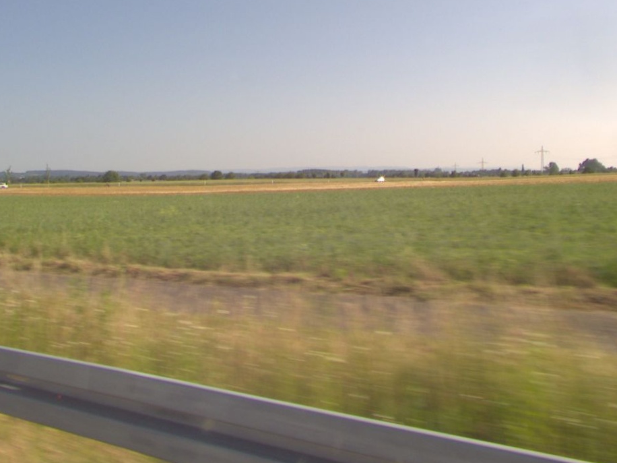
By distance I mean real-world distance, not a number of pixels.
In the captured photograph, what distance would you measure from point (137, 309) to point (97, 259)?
791 centimetres

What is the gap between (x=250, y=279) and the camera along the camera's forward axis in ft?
37.2

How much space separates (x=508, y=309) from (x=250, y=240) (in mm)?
8637

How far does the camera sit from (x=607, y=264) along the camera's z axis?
372 inches

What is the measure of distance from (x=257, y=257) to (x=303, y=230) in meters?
5.64

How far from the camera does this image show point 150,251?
14286 mm

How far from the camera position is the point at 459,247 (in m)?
13.0

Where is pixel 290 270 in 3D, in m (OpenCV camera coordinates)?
(-0.32, 0.67, 11.87)

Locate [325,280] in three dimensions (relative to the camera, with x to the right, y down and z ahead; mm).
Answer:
(262, 745, 10687)

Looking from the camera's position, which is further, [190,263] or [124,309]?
[190,263]

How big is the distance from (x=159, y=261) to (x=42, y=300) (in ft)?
21.8

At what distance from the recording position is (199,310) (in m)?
8.89

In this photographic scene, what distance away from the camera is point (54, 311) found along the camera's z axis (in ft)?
20.7

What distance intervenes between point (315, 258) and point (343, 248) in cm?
111

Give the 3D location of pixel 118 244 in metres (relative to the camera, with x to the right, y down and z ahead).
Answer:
(-4.76, 0.32, 16.63)

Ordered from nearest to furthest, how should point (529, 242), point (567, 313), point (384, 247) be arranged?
point (567, 313)
point (384, 247)
point (529, 242)

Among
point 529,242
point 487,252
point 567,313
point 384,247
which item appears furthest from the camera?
point 529,242

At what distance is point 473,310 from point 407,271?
191 centimetres

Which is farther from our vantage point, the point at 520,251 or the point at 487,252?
the point at 520,251

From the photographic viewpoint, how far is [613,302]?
8333mm

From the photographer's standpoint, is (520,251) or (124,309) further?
(520,251)

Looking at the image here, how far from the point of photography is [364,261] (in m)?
11.2

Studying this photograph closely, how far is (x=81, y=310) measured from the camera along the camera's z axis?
22.0 ft
